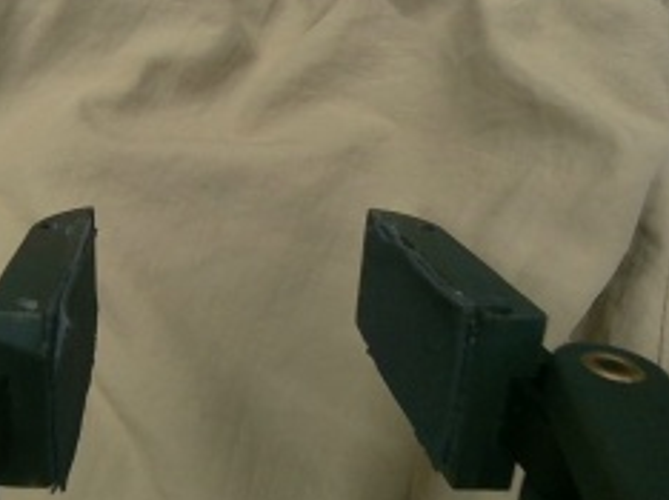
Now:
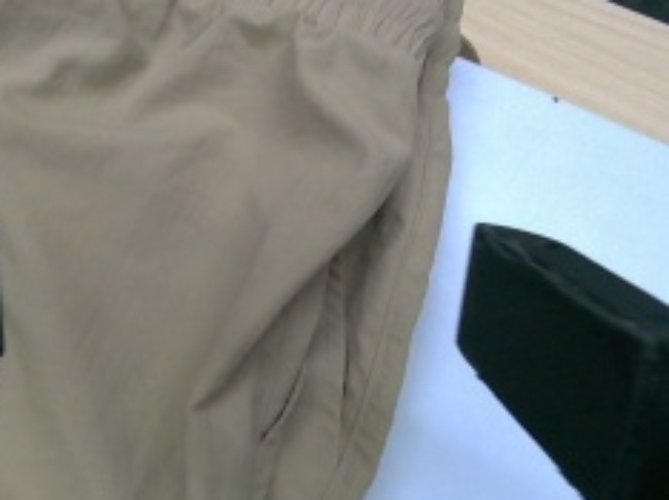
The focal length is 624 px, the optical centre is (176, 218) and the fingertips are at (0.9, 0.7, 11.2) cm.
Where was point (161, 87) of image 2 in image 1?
[283, 83]
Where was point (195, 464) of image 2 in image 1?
out of view
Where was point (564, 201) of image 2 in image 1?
out of view
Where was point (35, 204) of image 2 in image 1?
[142, 255]
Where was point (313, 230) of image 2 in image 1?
[553, 268]
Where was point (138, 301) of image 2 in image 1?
[292, 382]
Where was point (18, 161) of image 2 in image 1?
[111, 199]
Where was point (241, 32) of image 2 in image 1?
out of view
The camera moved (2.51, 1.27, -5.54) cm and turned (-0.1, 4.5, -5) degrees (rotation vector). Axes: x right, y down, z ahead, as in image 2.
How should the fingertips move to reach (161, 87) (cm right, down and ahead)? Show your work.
Match in image 1: (283, 83)
Lens distortion: small
Without the rotation = (283, 83) rotated by (0.1, -4.5, 5) degrees = (244, 91)
Disparity in x = 244 - 161 = 83 px
Pixels from centre = 244 - 176 = 68 px
Depth = (focal length * move right - pixels from centre * move ahead) / disparity = (624 * 2.51 - 68 * (-5.54)) / 83 = (1566.24 - (-376.72)) / 83 = 1942.96 / 83 = 23.4 cm
Right of the camera = (x - centre x) * depth / focal length = (161 - 176) * 23.4 / 624 = -0.6 cm
Down from the camera = (y - centre y) * depth / focal length = (87 - 218) * 23.4 / 624 = -4.9 cm
From the fingertips = (right, down, depth) - fingertips = (-0.6, -4.9, 23.4) - (0.9, 0.7, 11.2) = (-1.5, -5.6, 12.2) cm
Between the fingers? no
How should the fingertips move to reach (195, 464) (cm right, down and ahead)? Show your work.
Match in image 1: out of view, so can't triangulate
Depth by eye ≈ 16.9 cm
Right of the camera = (x - centre x) * depth / focal length = (195 - 176) * 16.9 / 624 = 0.5 cm
Down from the camera = (y - centre y) * depth / focal length = (464 - 218) * 16.9 / 624 = 6.7 cm
From the fingertips = (right, down, depth) - fingertips = (0.5, 6.7, 16.9) - (0.9, 0.7, 11.2) = (-0.4, 6.0, 5.7) cm
Between the fingers? no
